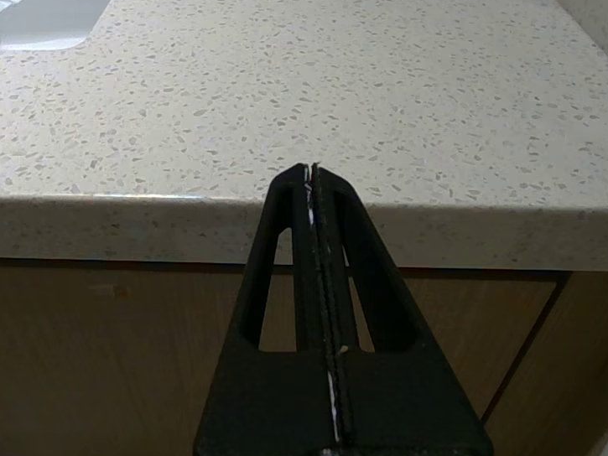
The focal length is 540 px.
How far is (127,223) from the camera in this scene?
0.740 feet

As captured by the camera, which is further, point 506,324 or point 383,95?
point 506,324

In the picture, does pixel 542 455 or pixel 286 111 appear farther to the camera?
pixel 542 455

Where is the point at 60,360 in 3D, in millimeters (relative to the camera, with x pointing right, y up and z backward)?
(-147, -80, -320)

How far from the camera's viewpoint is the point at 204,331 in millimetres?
298

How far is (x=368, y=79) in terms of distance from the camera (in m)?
0.291

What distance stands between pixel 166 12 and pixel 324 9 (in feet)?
0.344

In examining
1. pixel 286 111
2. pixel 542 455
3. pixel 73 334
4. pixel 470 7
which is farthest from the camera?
pixel 542 455

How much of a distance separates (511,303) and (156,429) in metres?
0.257

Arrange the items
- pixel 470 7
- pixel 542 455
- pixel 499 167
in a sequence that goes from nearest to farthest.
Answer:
1. pixel 499 167
2. pixel 470 7
3. pixel 542 455

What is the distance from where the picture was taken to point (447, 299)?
28.3 cm

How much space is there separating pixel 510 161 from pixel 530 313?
10.2cm

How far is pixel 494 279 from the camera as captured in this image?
27.6 centimetres

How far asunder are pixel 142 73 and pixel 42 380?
203 mm

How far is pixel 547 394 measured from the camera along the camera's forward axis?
0.375 m

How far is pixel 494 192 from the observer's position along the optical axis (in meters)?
0.230

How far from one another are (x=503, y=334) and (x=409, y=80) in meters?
0.152

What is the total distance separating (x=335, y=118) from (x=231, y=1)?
0.153 m

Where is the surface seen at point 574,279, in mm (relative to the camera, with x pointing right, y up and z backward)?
(139, -26, -289)

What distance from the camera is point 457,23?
0.344m

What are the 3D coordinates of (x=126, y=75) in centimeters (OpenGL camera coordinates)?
(-9.7, 8.3, -28.5)

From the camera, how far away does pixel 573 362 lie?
34.9cm

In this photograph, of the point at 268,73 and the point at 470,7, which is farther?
the point at 470,7
